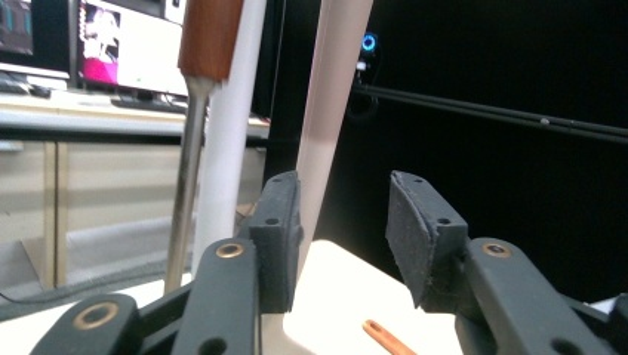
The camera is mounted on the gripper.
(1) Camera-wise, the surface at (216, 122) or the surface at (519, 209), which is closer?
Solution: The surface at (216, 122).
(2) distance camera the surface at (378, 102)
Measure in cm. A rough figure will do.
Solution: 139 cm.
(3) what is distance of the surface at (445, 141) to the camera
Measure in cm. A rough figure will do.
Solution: 121 cm.
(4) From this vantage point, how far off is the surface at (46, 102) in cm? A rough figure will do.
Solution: 111 cm.
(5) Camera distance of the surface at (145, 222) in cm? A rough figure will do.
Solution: 148 cm.
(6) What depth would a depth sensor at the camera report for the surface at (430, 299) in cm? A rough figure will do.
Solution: 8 cm.
